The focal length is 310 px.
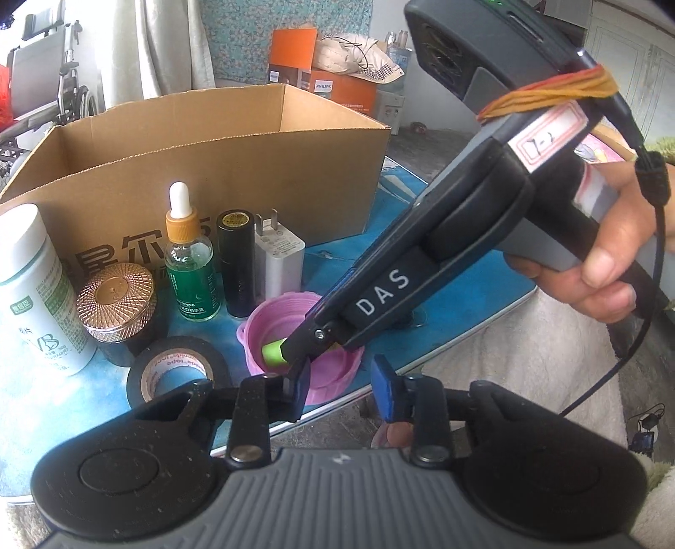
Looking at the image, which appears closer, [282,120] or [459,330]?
[459,330]

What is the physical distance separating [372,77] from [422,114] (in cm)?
144.1

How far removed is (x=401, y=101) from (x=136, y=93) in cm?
190.5

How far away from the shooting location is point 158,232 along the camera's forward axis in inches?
7.51

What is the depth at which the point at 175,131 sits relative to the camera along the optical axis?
0.320m

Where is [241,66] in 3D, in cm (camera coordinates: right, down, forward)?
(-62.5, -138.5, 155.5)

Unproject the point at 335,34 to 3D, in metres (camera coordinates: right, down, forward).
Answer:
(-0.027, -1.388, 1.319)

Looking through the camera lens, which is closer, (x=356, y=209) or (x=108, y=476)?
(x=108, y=476)

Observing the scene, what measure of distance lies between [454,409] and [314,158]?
20.0 centimetres

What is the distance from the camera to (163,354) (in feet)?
0.562

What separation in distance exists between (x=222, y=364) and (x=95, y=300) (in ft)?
0.306

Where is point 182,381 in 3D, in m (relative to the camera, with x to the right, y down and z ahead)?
(-0.099, 0.059, 0.174)

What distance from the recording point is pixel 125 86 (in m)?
0.845

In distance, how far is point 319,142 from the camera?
21.7 centimetres

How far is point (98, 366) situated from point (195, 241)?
0.378 ft

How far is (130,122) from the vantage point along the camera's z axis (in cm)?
27.6

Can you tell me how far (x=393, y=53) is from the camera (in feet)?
5.837

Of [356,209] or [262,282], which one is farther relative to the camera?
[356,209]

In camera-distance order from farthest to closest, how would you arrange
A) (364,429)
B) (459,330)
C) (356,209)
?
1. (364,429)
2. (356,209)
3. (459,330)

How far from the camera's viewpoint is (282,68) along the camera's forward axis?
1320 millimetres

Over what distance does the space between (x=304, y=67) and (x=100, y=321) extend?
58.17 inches

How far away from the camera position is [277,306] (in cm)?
20.8

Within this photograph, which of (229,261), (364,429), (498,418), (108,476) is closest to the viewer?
(108,476)
